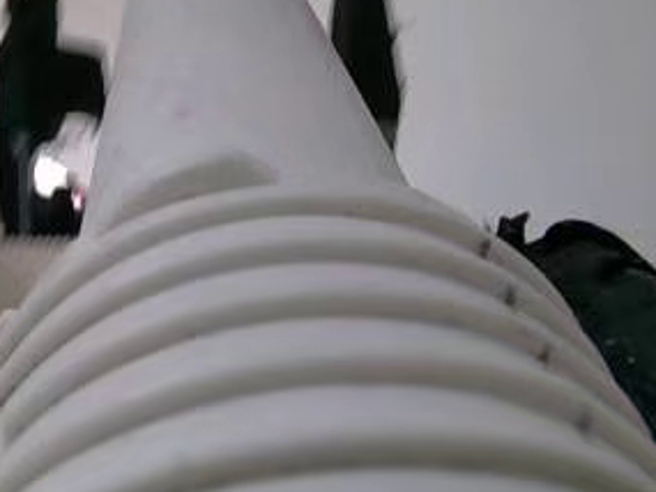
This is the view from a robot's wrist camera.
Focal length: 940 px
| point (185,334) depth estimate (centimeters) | 6.3 |
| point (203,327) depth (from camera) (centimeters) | 6.3 |
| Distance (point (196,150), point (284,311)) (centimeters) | 1.6 |
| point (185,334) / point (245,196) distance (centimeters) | 1.1 |
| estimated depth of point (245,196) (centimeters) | 6.7 |
